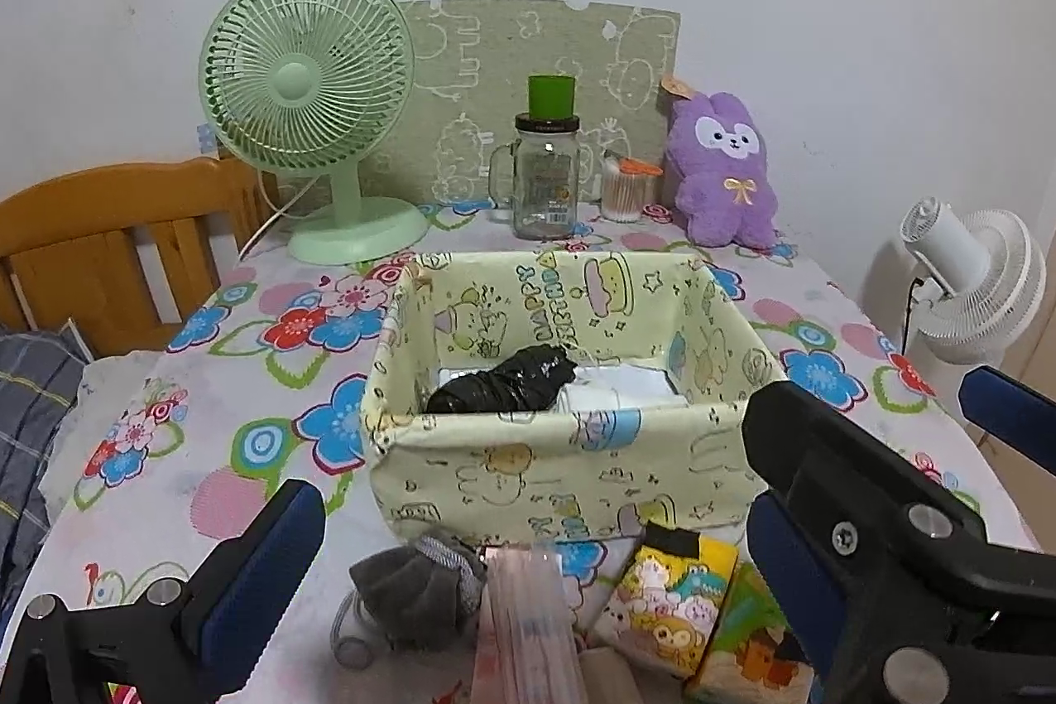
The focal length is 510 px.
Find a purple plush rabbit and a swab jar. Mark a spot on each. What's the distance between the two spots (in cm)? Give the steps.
Purple plush rabbit: pixel (723, 174), depth ≈ 56.2 cm
Swab jar: pixel (624, 186), depth ≈ 61.0 cm
Offset across the image ≈ 11.6 cm
Depth offset = 61.0 − 56.2 = 4.8 cm
Total distance = √(offset across the image² + depth offset²) = √(11.6² + 4.8²) = 12.6 cm
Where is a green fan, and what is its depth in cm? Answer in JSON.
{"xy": [313, 116], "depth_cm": 40.2}
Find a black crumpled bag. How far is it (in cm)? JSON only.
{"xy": [503, 388], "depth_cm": 29.9}
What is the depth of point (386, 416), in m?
0.195
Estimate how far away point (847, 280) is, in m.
0.804
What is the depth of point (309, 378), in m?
0.364
